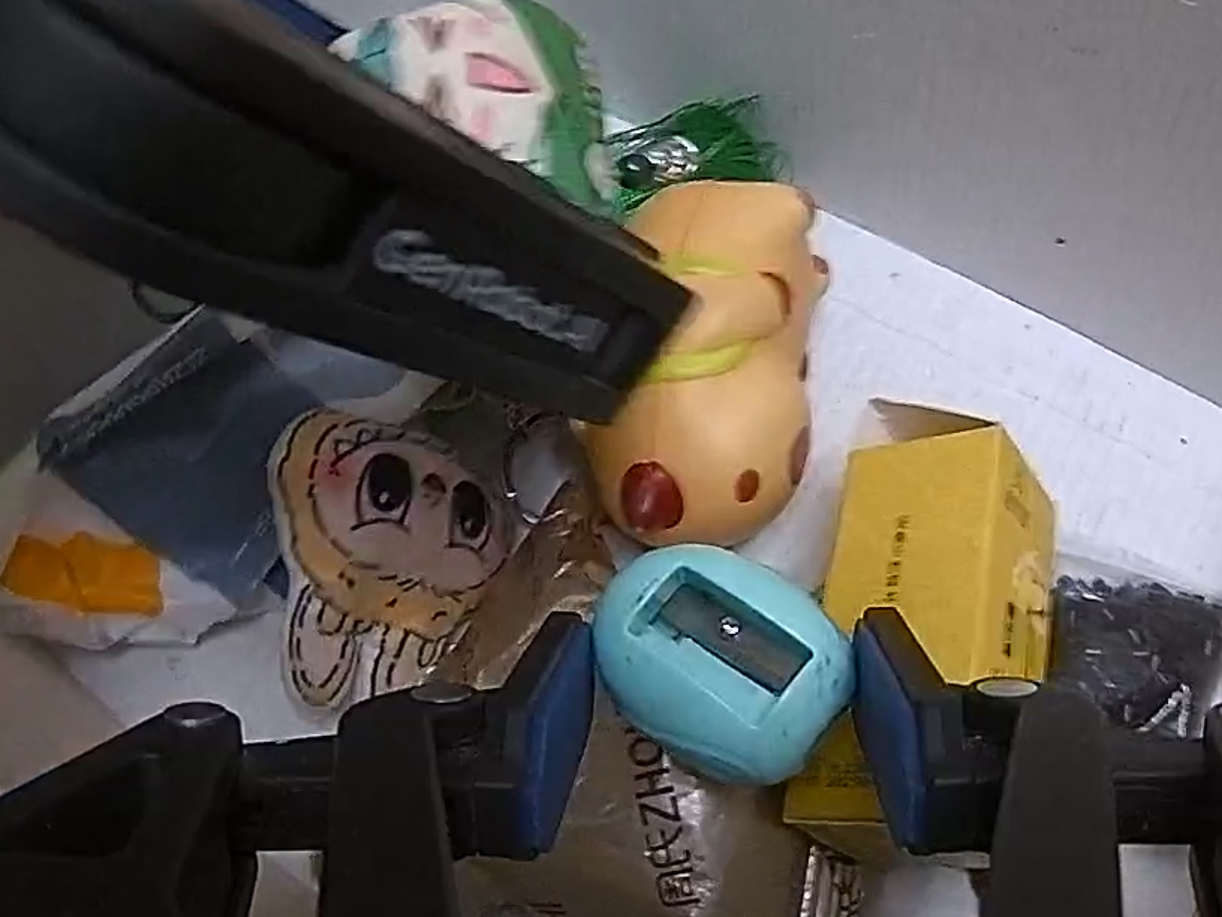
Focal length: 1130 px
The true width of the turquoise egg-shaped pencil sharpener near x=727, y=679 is 3.3cm.
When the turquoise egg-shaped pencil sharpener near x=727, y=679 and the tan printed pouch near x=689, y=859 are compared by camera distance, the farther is the tan printed pouch.
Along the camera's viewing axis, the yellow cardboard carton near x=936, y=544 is 17.6cm out.
